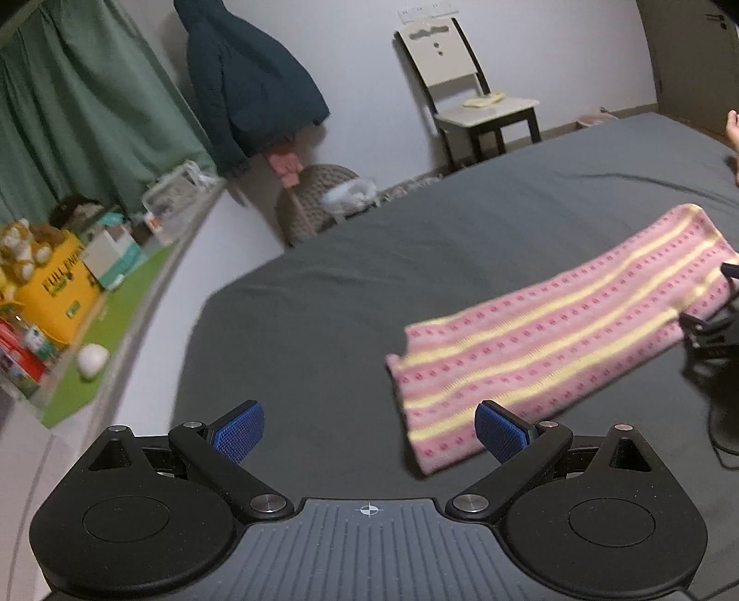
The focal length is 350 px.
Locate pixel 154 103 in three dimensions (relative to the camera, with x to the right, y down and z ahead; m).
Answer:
(-0.744, -0.768, 0.902)

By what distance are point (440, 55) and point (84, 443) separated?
6.278 ft

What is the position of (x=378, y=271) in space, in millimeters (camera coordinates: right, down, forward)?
(29, -77, 591)

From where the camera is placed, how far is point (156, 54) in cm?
82.5

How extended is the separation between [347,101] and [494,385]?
161.2 cm

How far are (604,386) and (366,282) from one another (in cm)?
40.5

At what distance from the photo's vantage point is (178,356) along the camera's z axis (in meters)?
0.614

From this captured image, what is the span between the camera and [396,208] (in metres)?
0.723

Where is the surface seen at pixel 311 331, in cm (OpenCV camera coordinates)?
(-8.1, 2.3, 55.6)

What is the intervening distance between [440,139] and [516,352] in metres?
1.651

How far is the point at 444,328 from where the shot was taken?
44.2 centimetres

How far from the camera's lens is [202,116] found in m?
1.046

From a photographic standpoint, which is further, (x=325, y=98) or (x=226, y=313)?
(x=325, y=98)

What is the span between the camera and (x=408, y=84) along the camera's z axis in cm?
145.7

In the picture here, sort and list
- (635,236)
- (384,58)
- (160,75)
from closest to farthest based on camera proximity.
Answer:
(635,236), (160,75), (384,58)

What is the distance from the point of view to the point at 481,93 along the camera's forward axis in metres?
1.460

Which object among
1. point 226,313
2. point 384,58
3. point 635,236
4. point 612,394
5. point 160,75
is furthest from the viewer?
point 384,58

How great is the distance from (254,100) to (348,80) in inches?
22.72

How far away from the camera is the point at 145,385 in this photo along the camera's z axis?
1.588 ft

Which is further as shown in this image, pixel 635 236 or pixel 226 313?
pixel 226 313

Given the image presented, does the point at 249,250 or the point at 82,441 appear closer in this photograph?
the point at 82,441

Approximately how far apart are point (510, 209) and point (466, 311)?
0.263m

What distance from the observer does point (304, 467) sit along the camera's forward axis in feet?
1.242
